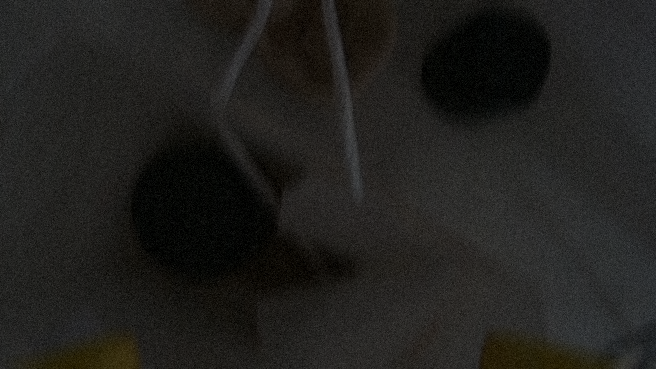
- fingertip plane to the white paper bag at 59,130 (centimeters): 13.9
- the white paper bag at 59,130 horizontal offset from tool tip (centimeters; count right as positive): -11.5
